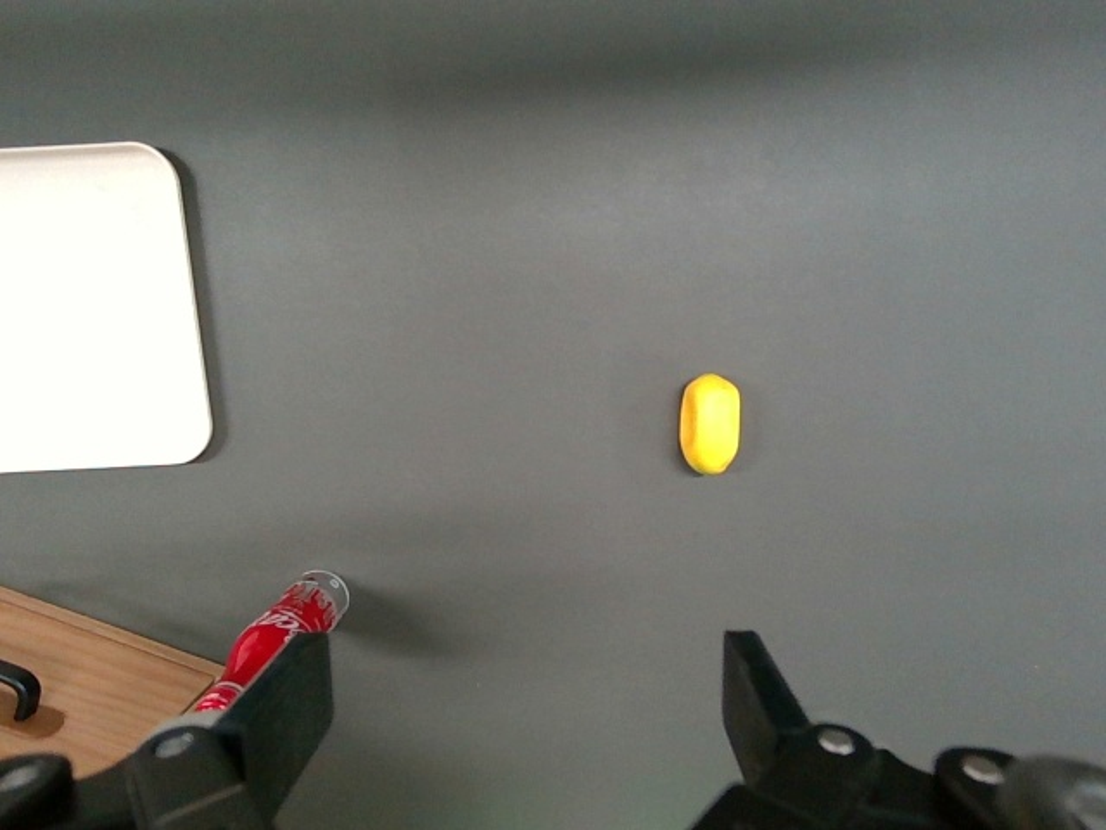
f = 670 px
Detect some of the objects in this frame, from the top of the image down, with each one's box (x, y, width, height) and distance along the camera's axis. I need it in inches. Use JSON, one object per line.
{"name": "white tray", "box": [0, 142, 211, 330], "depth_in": 22.3}
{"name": "yellow oval object", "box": [679, 374, 62, 100], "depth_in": 21.3}
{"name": "red coca-cola bottle", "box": [194, 571, 155, 141], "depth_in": 22.2}
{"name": "wooden drawer", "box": [0, 588, 221, 190], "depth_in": 22.0}

